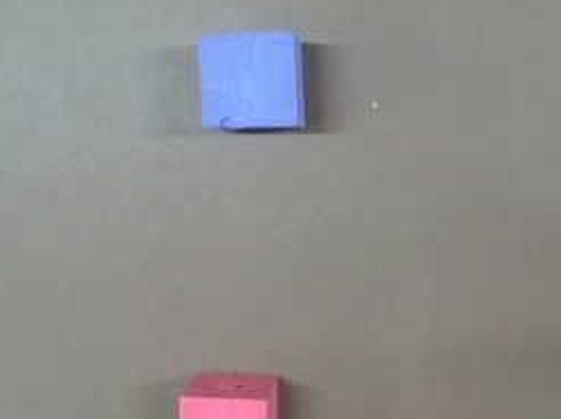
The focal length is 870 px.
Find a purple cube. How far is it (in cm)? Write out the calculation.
Location: (252, 75)
Endpoints: (200, 80), (301, 80)
Apparent size = 301 - 200 = 101 px
Actual size ≈ 6.4 cm
Depth = focal length × actual size / apparent size = 870 × 6.4 / 101 = 55.1 cm
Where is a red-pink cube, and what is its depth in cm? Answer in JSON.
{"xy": [227, 411], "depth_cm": 58.3}
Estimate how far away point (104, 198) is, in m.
0.622
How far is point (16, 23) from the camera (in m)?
0.604
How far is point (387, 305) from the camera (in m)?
0.627
